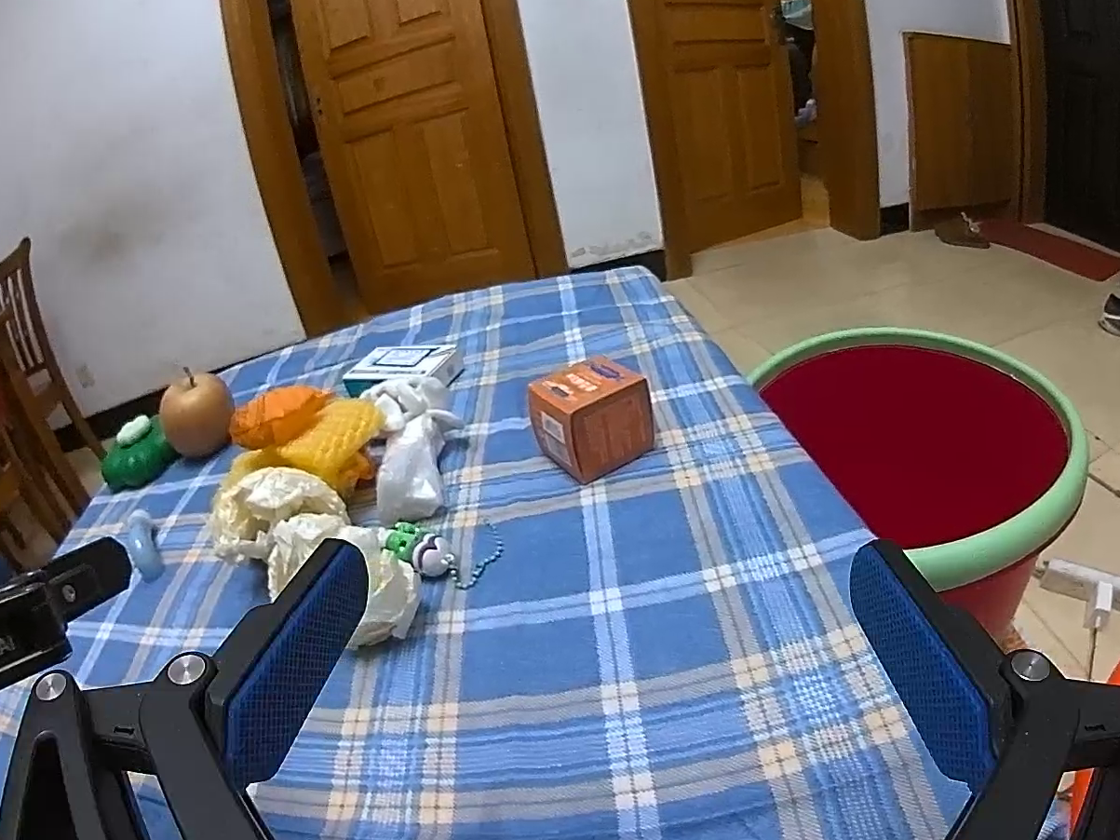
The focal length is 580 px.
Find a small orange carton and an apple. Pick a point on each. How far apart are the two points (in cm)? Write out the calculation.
Small orange carton: at (587, 410), depth ≈ 27.9 cm
Apple: at (195, 406), depth ≈ 36.0 cm
Gap across the image ≈ 31.2 cm
Depth gap = 36.0 − 27.9 = 8.1 cm
Straight-line distance = √(gap across the image² + depth gap²) = √(31.2² + 8.1²) = 32.2 cm
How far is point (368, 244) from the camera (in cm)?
217.7
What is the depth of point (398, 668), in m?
0.202
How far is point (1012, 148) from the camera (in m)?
2.146
